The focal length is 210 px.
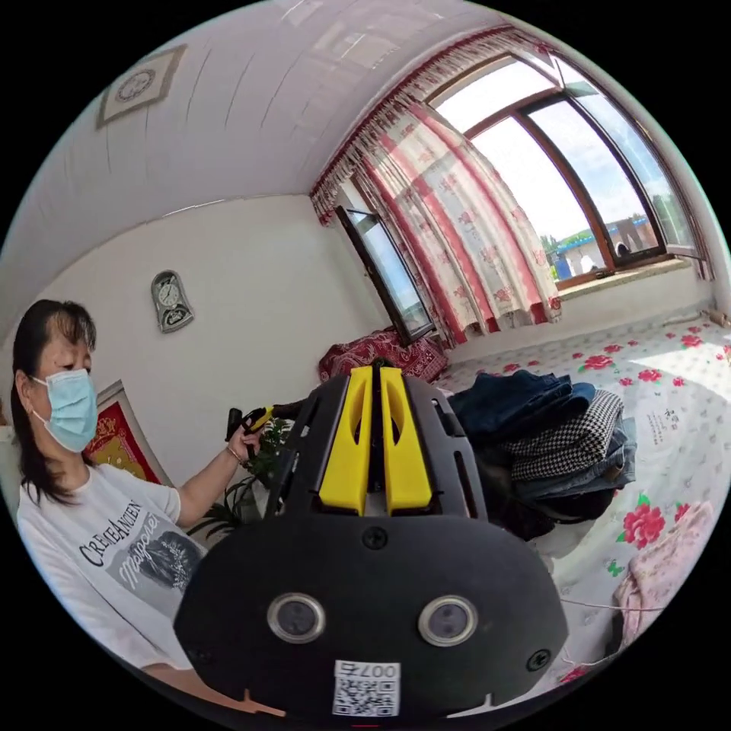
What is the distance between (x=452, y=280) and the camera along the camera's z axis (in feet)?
5.94

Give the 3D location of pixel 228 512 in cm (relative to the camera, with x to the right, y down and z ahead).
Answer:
(-108.8, 108.4, 127.0)

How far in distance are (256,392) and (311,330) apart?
2.647ft

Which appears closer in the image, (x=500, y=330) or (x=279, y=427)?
(x=279, y=427)

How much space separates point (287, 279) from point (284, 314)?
0.41 m

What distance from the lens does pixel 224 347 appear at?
156.8 centimetres

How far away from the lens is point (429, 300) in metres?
2.04

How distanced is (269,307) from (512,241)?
2.21 metres

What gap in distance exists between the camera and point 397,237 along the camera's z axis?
2028 millimetres

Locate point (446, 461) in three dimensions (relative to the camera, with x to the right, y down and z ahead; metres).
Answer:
(0.028, 0.030, 0.068)

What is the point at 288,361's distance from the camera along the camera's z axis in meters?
1.89

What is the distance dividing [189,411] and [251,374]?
2.018 ft

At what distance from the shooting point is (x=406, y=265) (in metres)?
2.06

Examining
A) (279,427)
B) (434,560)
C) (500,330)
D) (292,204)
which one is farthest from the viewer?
(292,204)

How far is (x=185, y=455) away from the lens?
4.073 feet

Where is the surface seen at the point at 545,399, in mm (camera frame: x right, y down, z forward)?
(484, 68, 457)

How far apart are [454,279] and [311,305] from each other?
1.44 m

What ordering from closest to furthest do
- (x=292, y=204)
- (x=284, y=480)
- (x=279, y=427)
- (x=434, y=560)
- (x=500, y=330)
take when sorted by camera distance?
(x=434, y=560)
(x=284, y=480)
(x=279, y=427)
(x=500, y=330)
(x=292, y=204)

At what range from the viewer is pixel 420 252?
6.231 ft

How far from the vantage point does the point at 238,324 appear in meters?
1.66

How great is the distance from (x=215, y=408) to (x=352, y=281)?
2.02 meters

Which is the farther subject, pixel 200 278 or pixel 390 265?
pixel 390 265

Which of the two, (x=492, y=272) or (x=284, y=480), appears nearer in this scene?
(x=284, y=480)
